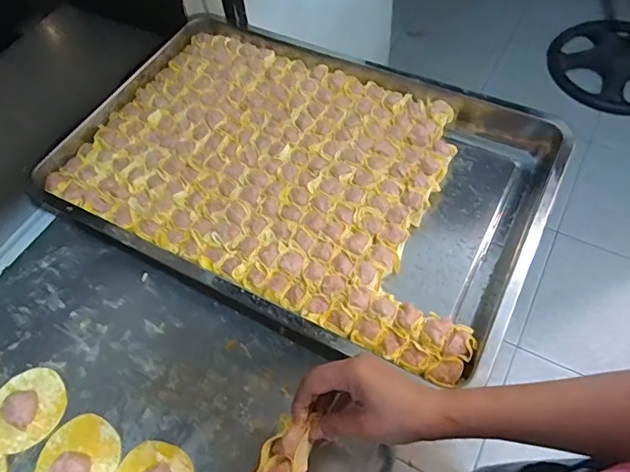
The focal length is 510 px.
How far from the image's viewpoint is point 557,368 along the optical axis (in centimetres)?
126.2

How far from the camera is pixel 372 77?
699 millimetres

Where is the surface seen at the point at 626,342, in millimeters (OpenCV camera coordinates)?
(781, 267, 1279)

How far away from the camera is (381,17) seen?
59.16 inches

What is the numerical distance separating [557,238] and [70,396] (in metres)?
1.338

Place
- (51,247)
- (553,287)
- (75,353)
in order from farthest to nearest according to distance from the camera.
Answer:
(553,287) → (51,247) → (75,353)

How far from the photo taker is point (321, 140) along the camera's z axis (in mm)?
650

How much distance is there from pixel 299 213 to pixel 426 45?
1644mm

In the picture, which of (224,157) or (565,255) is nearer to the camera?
(224,157)

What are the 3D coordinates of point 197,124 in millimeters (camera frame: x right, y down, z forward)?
(-156, -148, 673)

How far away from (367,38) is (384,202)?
1090 millimetres

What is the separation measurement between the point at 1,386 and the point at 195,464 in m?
0.229

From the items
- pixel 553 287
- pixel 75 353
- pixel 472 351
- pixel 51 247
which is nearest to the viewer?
pixel 472 351

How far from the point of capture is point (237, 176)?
62.9cm

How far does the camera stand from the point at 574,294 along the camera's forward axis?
53.78 inches

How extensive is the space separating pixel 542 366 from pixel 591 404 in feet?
3.321

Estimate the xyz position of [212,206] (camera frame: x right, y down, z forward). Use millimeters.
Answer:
(-122, -35, 606)

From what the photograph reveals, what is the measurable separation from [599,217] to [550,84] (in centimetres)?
53.3

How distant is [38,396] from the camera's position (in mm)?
526

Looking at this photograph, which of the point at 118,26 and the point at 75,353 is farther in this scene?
the point at 118,26

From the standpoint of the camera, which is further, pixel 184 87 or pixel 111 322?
pixel 184 87

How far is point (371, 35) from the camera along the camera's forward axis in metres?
1.523

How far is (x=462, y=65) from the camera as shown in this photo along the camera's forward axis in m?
1.986
